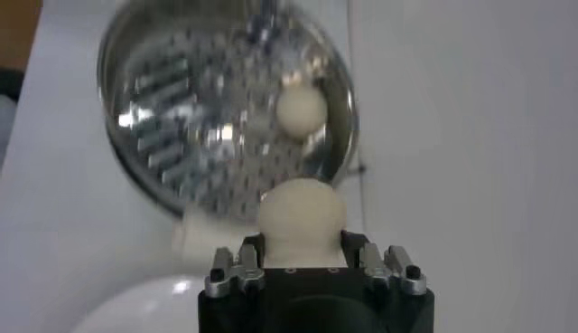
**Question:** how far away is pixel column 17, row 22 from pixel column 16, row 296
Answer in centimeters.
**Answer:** 116.2 centimeters

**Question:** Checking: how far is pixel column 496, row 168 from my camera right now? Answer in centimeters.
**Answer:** 40.6 centimeters

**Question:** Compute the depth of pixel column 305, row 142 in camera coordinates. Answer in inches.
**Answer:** 16.4 inches

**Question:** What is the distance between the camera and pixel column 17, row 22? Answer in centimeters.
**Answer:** 105.7 centimeters

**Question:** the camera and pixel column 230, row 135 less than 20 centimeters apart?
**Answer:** no

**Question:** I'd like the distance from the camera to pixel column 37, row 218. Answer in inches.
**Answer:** 15.6 inches

